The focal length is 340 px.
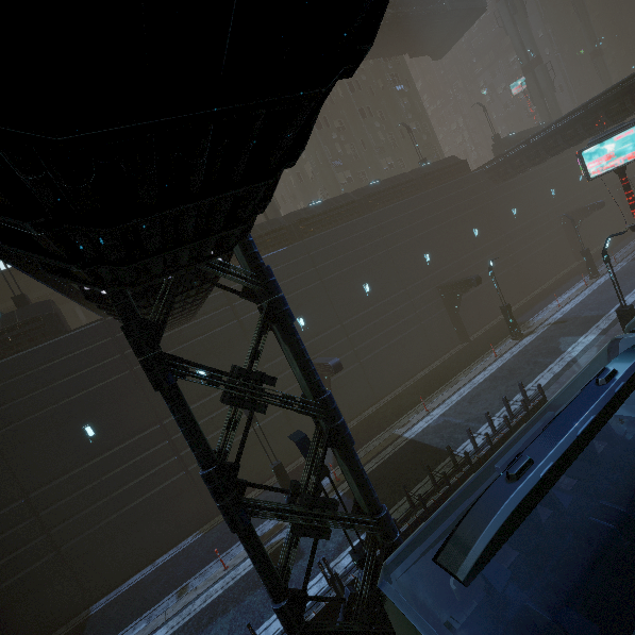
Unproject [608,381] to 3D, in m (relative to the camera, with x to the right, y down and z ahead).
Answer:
(5.19, 1.14, 5.94)

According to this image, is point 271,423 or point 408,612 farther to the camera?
point 271,423

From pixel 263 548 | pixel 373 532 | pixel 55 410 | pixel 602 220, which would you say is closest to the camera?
pixel 263 548

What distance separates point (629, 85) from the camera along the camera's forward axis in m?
20.0

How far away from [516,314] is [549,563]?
25.1 m

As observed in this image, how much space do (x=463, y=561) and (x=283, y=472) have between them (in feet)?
39.7

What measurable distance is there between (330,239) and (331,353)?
7.57 metres

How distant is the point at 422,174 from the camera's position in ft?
89.2

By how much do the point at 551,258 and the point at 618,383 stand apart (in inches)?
1274

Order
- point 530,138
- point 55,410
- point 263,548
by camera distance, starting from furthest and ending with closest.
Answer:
point 530,138 → point 55,410 → point 263,548

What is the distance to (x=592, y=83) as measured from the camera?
57.1 metres

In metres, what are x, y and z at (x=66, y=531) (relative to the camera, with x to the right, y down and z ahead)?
(-11.51, 9.83, 15.80)

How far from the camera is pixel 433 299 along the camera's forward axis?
2583cm

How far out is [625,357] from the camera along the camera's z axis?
6.39 m

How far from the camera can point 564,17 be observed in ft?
182

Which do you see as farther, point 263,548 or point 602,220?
point 602,220

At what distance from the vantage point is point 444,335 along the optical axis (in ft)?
85.6

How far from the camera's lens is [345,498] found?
14.8m

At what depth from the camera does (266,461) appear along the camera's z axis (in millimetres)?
19843

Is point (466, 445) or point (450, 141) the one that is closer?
point (466, 445)

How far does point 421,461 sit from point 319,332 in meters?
10.00

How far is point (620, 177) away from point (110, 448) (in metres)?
28.0

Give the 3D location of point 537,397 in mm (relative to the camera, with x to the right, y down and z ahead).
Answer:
(9351, 3389, 14214)
